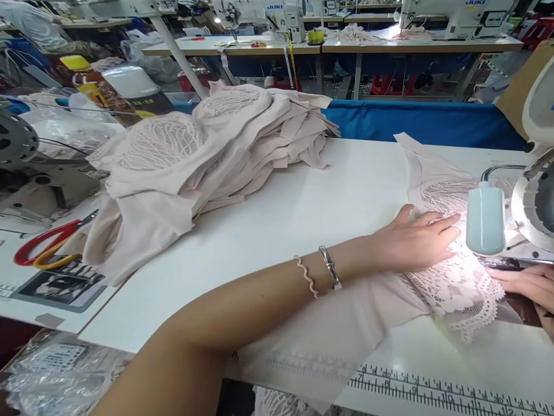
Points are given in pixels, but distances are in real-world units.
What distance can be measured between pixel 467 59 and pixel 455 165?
5.513ft

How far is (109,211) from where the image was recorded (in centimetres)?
38.4

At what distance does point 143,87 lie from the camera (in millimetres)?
406

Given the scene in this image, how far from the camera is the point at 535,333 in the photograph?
18.4cm

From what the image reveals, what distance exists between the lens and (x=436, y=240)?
0.781 feet

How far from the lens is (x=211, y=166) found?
0.311 meters

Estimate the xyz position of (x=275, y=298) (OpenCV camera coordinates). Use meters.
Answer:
(0.002, 0.115, 0.219)

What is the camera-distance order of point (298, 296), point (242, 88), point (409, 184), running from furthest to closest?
1. point (242, 88)
2. point (409, 184)
3. point (298, 296)

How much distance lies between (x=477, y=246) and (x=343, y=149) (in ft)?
1.207

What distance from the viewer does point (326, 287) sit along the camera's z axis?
22.4 cm

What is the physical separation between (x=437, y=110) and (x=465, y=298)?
0.659m

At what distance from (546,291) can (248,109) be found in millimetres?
472

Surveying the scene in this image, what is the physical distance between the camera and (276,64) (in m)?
1.406

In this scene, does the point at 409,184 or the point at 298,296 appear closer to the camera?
the point at 298,296

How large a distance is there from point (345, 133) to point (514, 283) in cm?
66.7

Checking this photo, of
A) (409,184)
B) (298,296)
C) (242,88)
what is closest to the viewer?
(298,296)

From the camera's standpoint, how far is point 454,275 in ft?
0.761

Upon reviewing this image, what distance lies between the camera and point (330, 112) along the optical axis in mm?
659

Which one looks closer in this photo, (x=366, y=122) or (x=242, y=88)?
(x=242, y=88)

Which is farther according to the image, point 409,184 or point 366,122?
point 366,122

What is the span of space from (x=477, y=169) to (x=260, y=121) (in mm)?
411

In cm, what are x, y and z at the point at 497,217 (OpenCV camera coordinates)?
(18.5, 1.1, 14.4)

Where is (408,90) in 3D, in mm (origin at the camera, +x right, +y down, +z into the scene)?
(1238, -1482, 1725)
